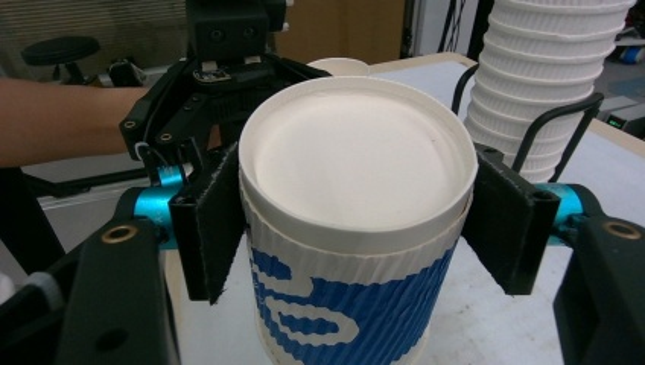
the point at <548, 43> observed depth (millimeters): 199
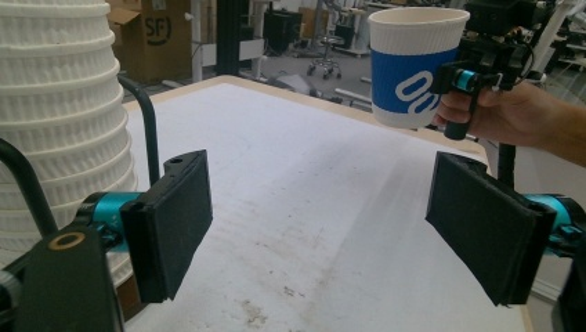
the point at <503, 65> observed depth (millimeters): 267
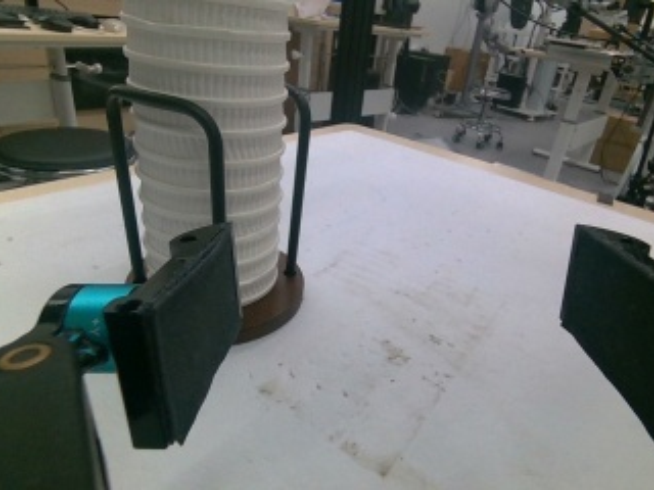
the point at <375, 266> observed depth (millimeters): 342
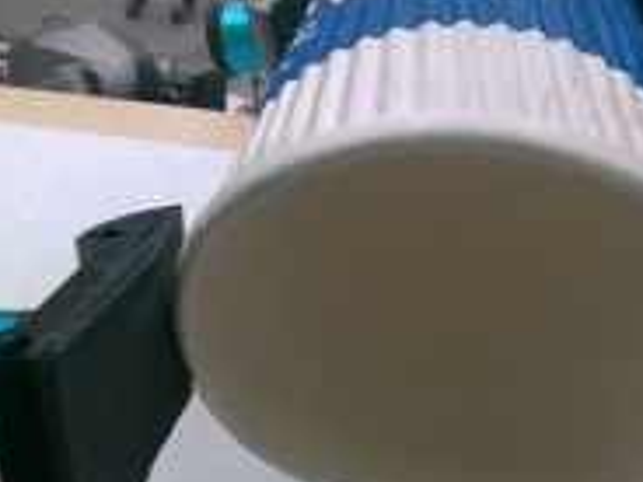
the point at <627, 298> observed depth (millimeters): 75
